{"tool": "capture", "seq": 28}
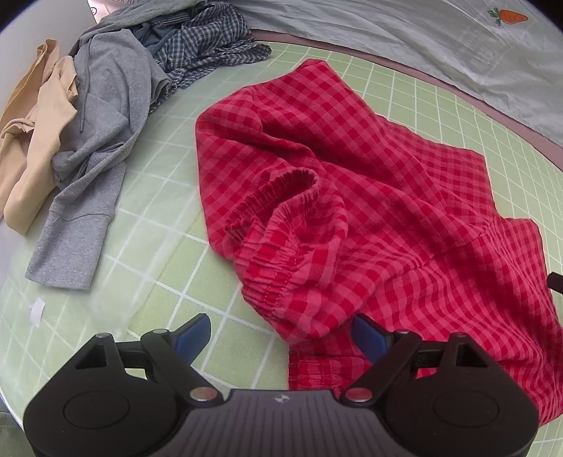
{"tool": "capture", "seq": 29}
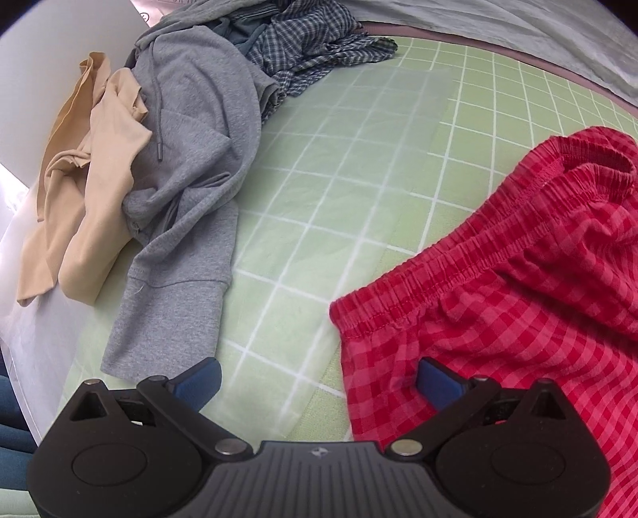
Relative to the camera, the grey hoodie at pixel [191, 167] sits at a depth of 20.0 centimeters.
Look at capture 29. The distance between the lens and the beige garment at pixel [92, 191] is 19.3 centimeters.
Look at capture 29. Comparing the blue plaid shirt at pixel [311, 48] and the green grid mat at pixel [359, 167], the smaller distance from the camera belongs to the green grid mat.
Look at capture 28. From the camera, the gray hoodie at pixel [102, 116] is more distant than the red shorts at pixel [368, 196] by 3.1 centimeters.
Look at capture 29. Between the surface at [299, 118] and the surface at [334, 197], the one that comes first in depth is the surface at [334, 197].
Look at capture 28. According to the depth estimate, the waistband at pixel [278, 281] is 14.3 centimeters from the camera.
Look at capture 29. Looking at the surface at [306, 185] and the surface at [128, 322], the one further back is the surface at [306, 185].
